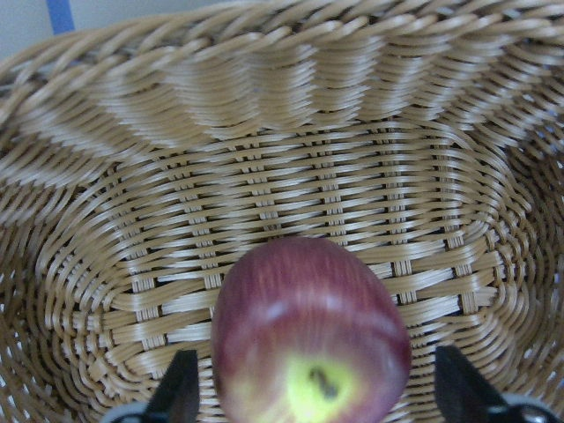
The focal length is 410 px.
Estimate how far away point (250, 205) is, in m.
0.20
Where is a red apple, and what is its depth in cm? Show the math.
Position in the image: (310, 339)
Edges: (212, 330), (405, 330)
Size in pixels = 405 − 212 = 193 px
Real size ≈ 6.9 cm
Depth = focal length × real size / size in pixels = 410 × 6.9 / 193 = 14.7 cm
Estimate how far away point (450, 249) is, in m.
0.21
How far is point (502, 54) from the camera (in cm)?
15.7
